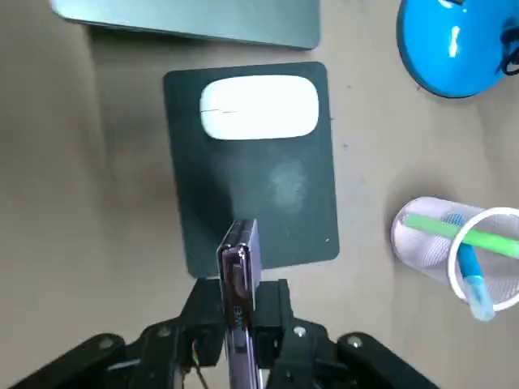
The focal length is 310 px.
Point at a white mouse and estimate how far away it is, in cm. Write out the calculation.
Position in the image: (258, 106)
Edge pixels: (199, 109), (318, 105)
Apparent size = √((318 − 199)² + (109 − 105)²) = 119 px
Actual size ≈ 11.4 cm
Depth = focal length × actual size ÷ apparent size = 310 × 11.4 ÷ 119 = 29.7 cm
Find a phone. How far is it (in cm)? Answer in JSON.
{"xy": [241, 259], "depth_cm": 12.0}
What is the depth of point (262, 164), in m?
0.32
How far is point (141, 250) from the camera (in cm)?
31.6
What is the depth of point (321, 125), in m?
0.32
